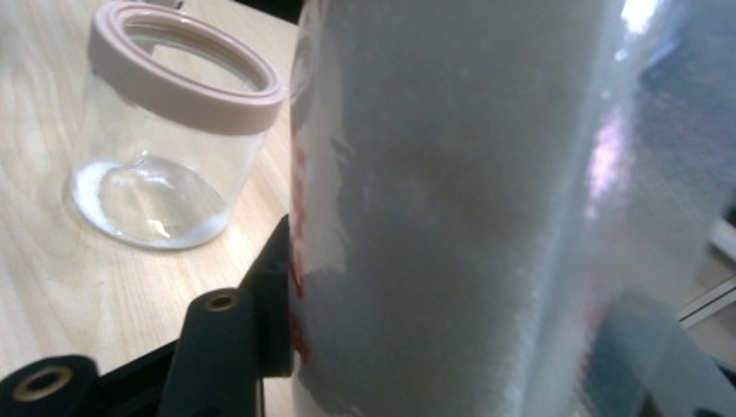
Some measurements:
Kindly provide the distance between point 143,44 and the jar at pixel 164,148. 53 millimetres
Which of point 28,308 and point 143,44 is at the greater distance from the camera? Point 143,44
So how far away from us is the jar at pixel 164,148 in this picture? 155 millimetres
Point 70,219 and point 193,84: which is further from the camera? Point 70,219
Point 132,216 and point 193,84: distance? 75 millimetres
